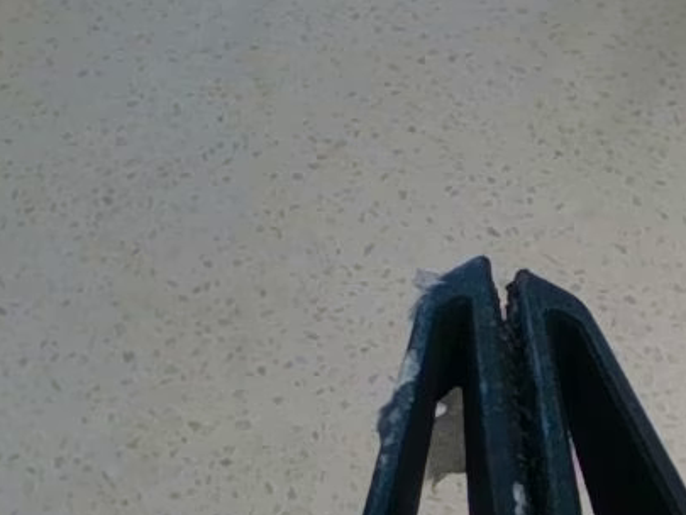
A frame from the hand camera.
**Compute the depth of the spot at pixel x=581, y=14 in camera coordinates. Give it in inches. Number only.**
18.8

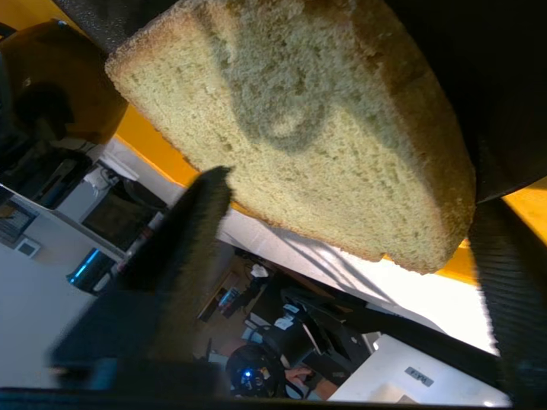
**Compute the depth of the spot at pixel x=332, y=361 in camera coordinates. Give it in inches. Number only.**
28.4

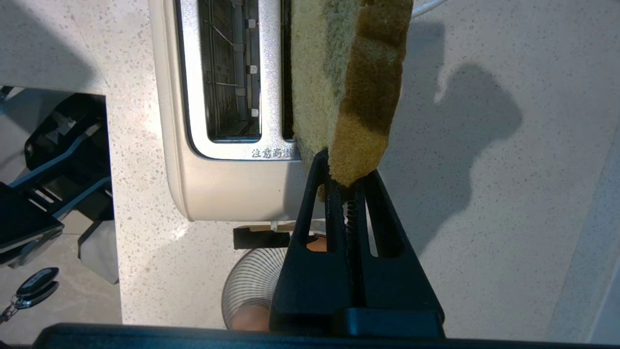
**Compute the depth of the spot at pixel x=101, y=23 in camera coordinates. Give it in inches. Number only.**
11.3

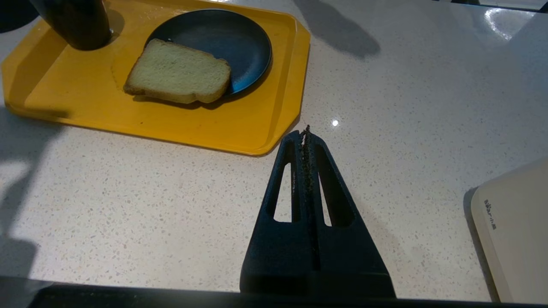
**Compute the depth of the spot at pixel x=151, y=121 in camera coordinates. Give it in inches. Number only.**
15.4

